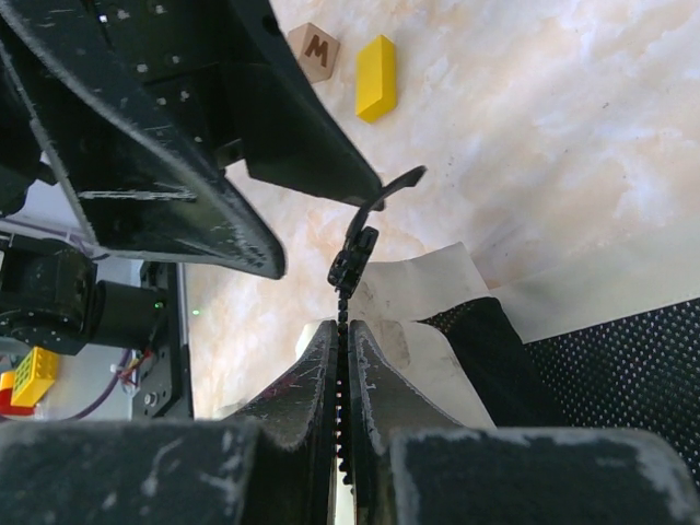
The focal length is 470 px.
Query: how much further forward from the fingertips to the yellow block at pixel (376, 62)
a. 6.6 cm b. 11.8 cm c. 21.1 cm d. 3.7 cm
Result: c
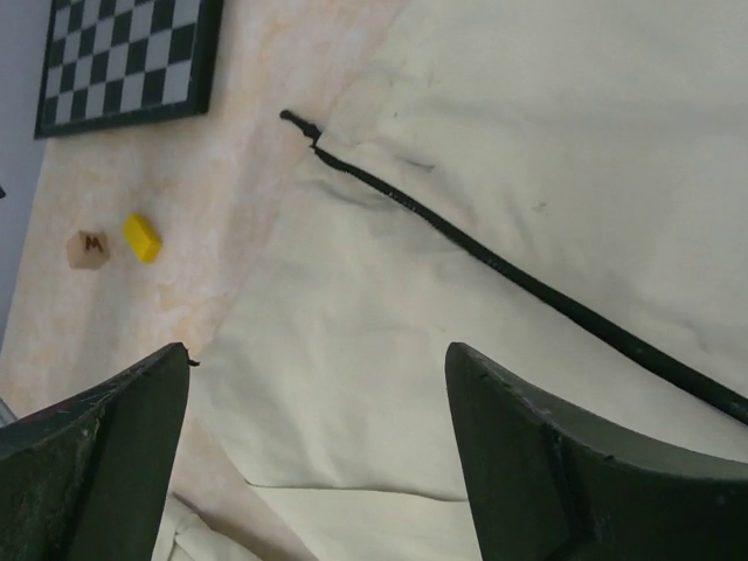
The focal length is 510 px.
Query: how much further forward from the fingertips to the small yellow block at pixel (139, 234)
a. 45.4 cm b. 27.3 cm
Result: b
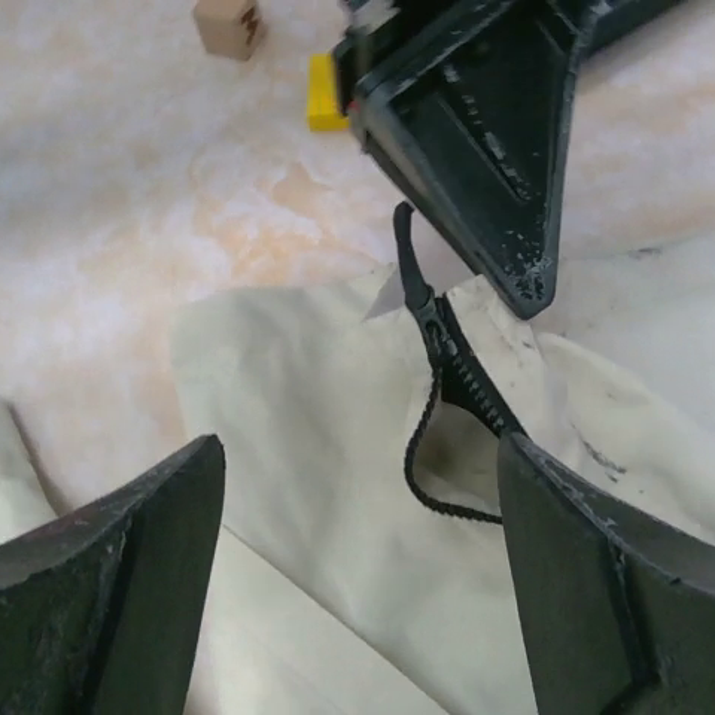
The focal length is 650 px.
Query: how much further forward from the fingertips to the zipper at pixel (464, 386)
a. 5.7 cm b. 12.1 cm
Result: a
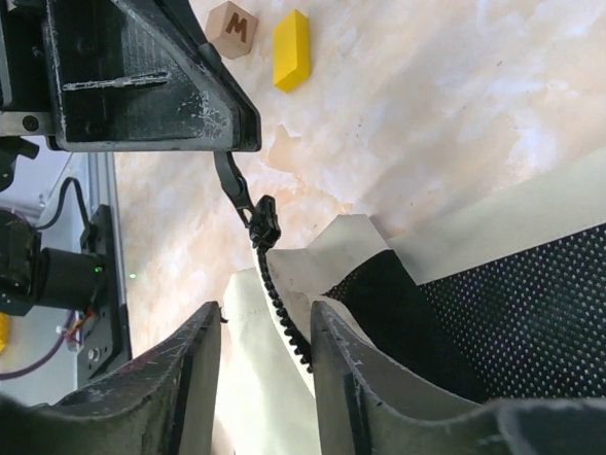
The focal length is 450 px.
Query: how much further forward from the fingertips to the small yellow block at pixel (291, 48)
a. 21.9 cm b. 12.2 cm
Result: a
